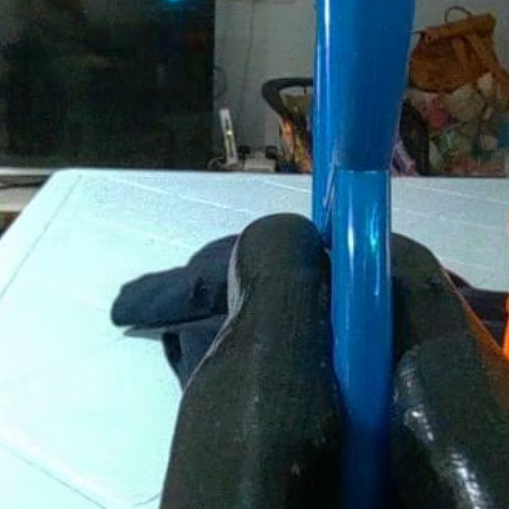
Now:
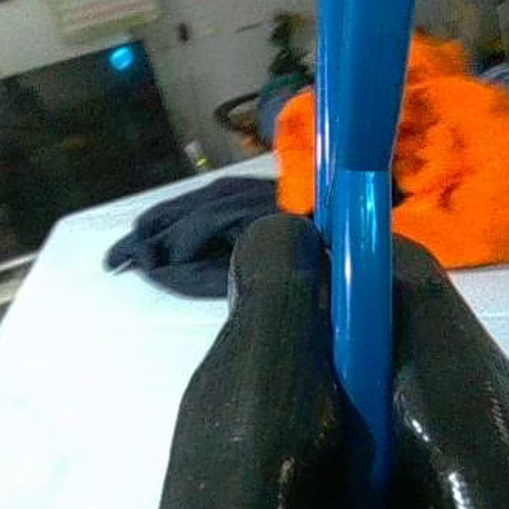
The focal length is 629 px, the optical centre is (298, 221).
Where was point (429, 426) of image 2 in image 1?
on the gripper
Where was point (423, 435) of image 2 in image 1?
on the gripper
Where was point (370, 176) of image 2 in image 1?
moved
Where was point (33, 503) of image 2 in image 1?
out of view
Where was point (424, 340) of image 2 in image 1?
on the gripper
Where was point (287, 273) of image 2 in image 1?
on the gripper
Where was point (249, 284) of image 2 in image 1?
on the gripper
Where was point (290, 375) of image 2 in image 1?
on the gripper
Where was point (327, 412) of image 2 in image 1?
on the gripper
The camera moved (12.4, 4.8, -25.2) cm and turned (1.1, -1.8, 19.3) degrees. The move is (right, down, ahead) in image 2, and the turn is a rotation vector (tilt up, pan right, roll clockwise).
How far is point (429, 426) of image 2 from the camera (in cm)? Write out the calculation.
Same point in image 1: it moves with the camera, so can't triangulate
Depth by eye ≈ 5.8 cm
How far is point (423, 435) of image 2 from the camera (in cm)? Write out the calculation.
Same point in image 1: it moves with the camera, so can't triangulate
Depth by eye ≈ 5.8 cm
